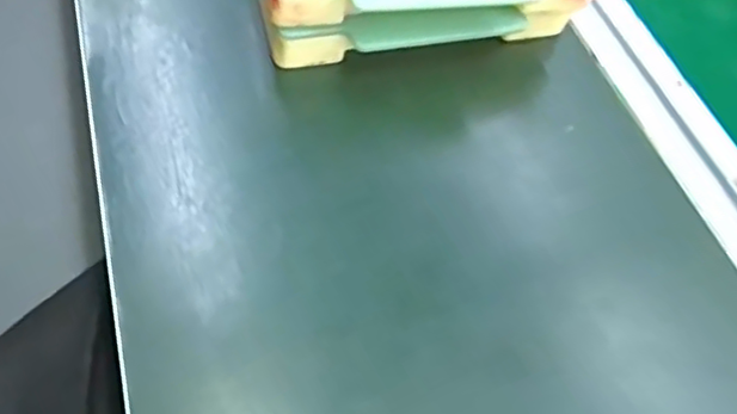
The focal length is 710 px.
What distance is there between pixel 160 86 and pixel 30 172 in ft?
2.86

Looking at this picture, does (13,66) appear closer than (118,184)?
No

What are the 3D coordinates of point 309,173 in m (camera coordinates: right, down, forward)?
(-0.032, -0.018, 0.381)

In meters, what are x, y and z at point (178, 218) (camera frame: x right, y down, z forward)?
(-0.095, 0.007, 0.351)

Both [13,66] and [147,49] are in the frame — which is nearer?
[147,49]

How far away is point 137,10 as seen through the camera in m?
0.41

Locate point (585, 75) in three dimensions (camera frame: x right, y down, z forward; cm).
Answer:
(12.2, -7.8, 44.8)

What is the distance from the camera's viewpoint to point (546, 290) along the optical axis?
38.0 cm

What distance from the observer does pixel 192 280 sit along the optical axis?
33.9cm

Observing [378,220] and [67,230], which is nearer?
[378,220]

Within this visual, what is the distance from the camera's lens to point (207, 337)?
0.33 meters

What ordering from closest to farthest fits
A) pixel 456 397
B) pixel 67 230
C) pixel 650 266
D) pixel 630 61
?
pixel 456 397, pixel 650 266, pixel 630 61, pixel 67 230

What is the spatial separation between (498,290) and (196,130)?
172 mm

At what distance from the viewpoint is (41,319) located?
527 millimetres

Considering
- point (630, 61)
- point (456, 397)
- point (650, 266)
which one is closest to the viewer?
point (456, 397)

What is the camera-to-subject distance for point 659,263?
0.40 metres

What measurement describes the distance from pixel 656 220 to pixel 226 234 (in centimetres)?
21.6

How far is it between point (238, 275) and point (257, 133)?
0.277ft

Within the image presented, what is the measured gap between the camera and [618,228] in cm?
40.4

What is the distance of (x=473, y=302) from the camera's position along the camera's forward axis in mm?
368

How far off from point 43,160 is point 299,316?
0.97m

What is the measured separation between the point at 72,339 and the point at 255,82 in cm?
25.0

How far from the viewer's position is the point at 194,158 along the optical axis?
0.37 metres
